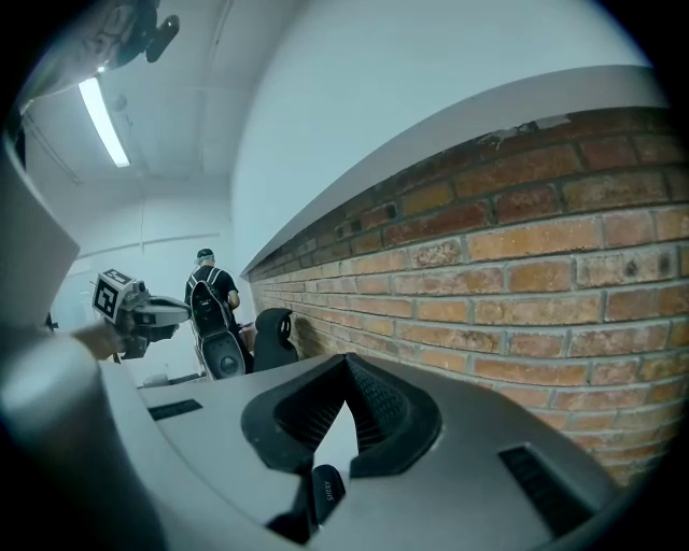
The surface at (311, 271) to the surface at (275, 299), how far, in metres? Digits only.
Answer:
0.73
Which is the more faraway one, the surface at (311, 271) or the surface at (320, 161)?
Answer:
surface at (311, 271)
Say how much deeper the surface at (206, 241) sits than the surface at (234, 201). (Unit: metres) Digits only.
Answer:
0.29
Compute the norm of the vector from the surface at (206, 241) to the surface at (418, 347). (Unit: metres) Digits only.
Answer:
2.88
